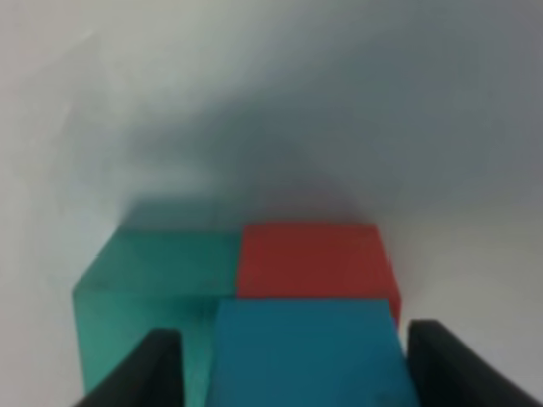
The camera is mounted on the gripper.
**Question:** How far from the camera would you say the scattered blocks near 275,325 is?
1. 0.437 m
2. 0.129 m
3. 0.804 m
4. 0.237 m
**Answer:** 2

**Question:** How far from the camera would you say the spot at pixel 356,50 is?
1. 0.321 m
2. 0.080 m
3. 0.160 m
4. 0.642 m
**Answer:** 3

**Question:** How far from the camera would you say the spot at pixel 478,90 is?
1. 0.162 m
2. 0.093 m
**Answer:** 1

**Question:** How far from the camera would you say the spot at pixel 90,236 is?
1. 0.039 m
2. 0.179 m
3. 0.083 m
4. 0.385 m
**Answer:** 2

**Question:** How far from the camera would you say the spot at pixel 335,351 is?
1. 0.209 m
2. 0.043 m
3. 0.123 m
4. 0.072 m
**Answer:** 3

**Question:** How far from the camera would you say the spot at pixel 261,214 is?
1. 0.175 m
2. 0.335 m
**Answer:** 1

